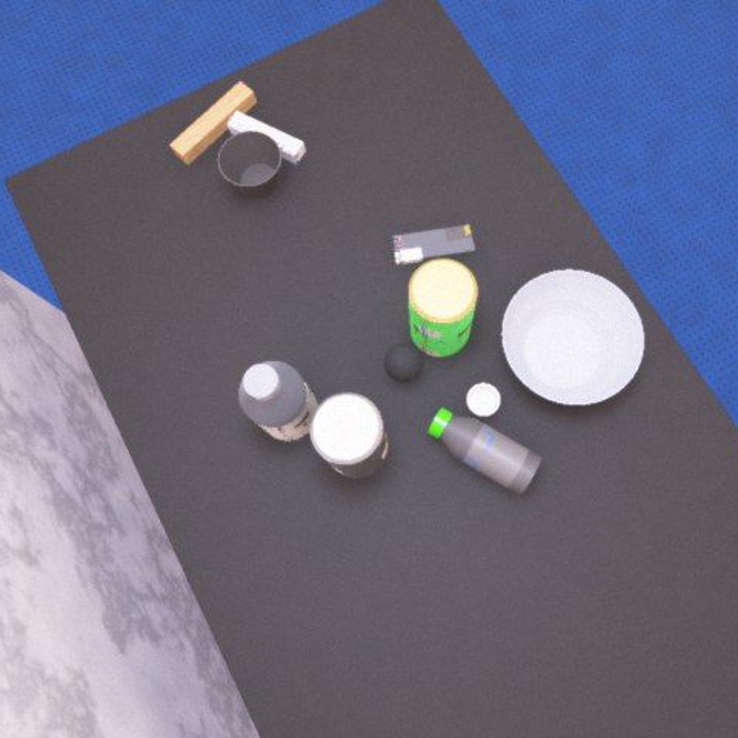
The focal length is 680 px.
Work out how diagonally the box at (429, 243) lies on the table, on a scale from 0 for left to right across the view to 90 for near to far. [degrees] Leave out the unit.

8

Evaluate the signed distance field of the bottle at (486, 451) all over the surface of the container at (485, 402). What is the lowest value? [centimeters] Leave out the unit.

0.8

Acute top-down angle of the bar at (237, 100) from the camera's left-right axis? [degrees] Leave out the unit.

47

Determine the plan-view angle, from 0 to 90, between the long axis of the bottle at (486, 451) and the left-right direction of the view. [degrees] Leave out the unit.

32

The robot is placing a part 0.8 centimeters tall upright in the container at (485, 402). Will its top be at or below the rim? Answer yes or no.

yes

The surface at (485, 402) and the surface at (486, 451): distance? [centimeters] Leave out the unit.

7.4

